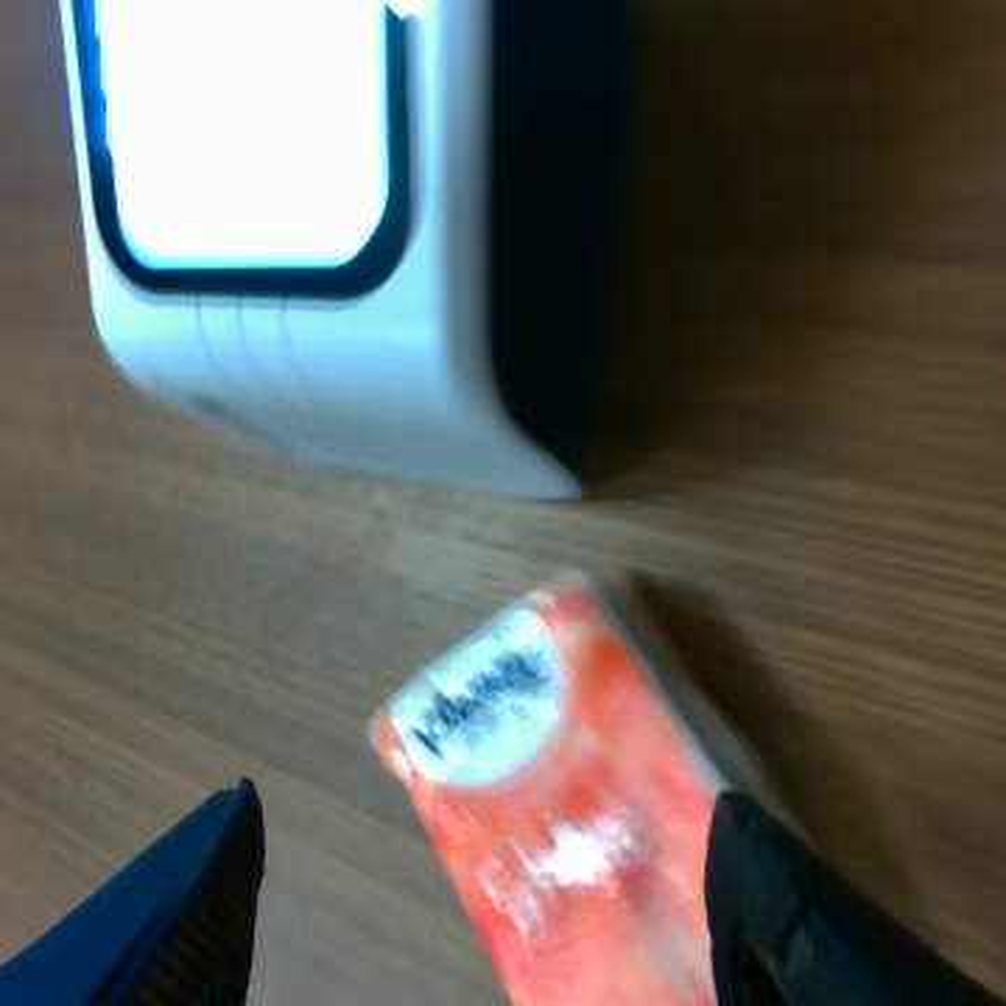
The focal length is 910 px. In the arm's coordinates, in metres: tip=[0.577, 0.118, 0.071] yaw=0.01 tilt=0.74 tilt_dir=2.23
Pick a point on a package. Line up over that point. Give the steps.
Package: pixel (543, 753)
Going straight down, the gripper lands at: (663, 759)
Gap right in the picture ≈ -0.021 m
Gap up in the picture ≈ -0.001 m
Picture right, in the arm's axes = (cos(yaw), sin(yaw)) = (cos(0.01), sin(0.01)) = (1.000, 0.010)
Picture up, in the arm's axes = (-sin(yaw), cos(yaw)) = (-0.010, 1.000)
Move = gap right × picture right + gap up × picture up = -0.021 × (1.000, 0.010) + (-0.001) × (-0.010, 1.000) = (-0.021, -0.001) m
New position = tip + move = (0.577, 0.118) + (-0.021, -0.001) = (0.556, 0.117) m
Distance to move = √((-0.021)² + (-0.001)²) = 0.021 m
Lined up before the move (within 0.02 m)? 0.021 ≥ 0.02, so no
